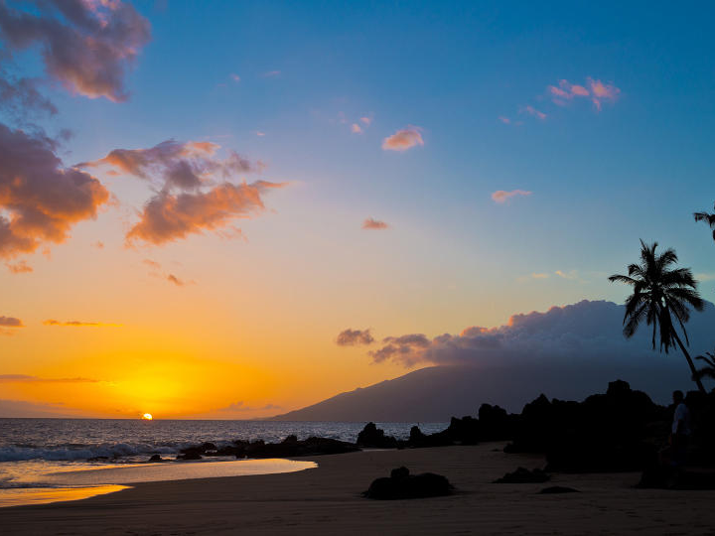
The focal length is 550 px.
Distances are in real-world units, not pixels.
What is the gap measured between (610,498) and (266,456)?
108ft

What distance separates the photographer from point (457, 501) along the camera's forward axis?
1088 centimetres

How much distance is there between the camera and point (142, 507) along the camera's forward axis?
40.1ft

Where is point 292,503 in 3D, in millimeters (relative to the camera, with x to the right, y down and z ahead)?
(-1450, 5220, 12066)

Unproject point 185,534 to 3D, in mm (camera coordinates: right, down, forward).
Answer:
(-2666, 4120, 8360)

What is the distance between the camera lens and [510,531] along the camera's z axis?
7577mm

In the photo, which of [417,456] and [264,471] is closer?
[264,471]

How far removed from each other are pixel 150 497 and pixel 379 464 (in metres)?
14.3

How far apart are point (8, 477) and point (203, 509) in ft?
56.4

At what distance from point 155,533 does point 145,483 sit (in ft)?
42.2

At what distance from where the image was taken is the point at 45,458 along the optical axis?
35613 millimetres

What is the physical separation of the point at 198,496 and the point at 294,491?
101 inches

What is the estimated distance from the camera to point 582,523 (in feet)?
26.5

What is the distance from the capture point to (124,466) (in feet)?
103

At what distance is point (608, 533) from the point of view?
24.2ft

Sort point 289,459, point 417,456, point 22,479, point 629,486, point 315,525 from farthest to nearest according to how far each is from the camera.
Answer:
point 289,459 > point 417,456 > point 22,479 > point 629,486 > point 315,525

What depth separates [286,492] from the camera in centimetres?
1467

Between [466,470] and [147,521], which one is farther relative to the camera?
[466,470]

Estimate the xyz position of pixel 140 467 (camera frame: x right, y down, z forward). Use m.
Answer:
(-12.32, 11.30, 30.60)

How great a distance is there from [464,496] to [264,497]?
5.03 metres

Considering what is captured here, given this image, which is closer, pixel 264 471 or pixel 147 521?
pixel 147 521

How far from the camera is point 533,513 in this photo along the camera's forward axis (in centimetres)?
898

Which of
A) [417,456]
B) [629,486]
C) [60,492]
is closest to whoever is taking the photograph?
[629,486]
